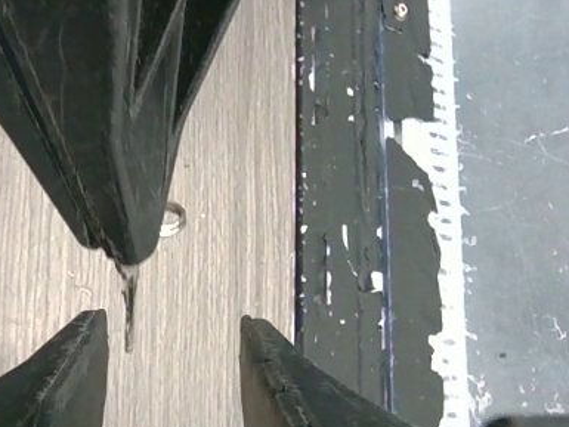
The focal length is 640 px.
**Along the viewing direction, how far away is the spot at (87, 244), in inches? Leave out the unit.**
4.6

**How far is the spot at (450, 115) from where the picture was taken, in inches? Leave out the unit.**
17.6

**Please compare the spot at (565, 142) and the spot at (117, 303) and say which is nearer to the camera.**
spot at (117, 303)

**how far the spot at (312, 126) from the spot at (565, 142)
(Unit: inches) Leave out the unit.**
9.5

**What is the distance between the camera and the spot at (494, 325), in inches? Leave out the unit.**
17.1

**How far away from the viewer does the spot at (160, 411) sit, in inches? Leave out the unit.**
11.3

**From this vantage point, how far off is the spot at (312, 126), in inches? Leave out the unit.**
14.8

